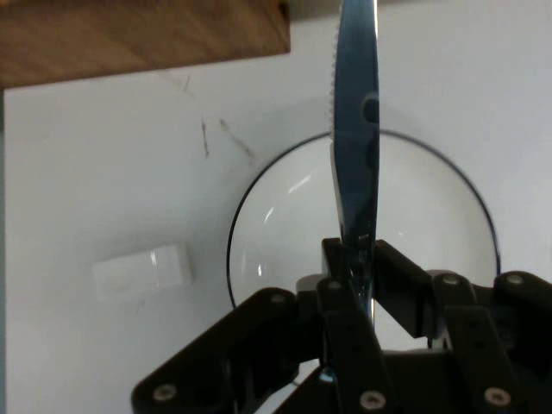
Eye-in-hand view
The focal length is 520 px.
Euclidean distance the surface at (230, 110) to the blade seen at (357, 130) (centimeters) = 26.2
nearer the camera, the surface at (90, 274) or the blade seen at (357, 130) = blade seen at (357, 130)
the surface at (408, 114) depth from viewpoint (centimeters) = 39.5
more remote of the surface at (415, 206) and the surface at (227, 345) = surface at (415, 206)
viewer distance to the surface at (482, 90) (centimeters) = 38.6
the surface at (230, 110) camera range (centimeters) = 41.8
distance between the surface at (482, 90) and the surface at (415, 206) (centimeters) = 9.8
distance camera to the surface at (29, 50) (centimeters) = 38.1
